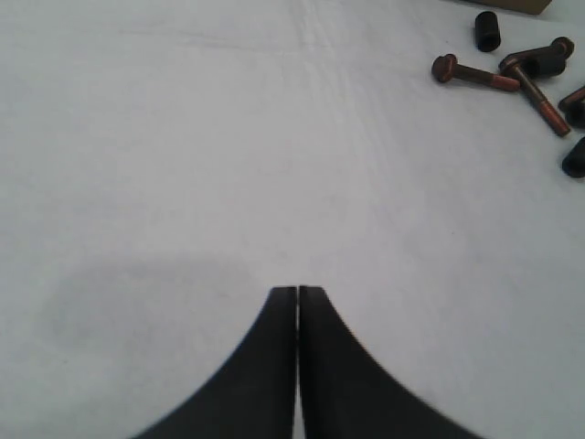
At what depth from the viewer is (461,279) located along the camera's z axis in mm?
238

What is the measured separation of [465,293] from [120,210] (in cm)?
17.5

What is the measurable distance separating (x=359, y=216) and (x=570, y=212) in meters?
0.150

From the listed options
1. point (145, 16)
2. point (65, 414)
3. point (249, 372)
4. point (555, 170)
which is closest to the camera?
point (249, 372)

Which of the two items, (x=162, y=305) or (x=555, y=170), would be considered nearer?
(x=162, y=305)

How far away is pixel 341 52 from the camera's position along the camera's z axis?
0.316 m

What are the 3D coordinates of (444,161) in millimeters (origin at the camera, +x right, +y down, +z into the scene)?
(95, -24, 284)

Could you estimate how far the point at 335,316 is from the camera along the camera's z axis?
0.098 metres

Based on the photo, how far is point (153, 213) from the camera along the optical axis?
20.9cm

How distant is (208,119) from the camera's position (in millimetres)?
249

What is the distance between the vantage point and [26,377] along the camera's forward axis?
0.161m

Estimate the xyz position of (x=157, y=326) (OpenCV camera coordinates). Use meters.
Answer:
(-0.055, 0.051, 0.183)

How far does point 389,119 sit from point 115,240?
18.2cm

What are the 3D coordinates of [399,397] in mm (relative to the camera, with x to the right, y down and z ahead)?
(16, 30, 69)

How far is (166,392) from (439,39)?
0.319 metres

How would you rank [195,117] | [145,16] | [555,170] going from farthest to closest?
[555,170], [145,16], [195,117]

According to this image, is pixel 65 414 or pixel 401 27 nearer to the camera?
pixel 65 414

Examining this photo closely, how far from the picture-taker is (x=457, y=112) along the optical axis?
1.035ft

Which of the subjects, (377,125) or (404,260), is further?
(377,125)

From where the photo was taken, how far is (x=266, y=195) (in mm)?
232

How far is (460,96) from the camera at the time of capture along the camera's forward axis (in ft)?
1.071

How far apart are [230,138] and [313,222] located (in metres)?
0.065

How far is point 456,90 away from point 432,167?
0.085 meters
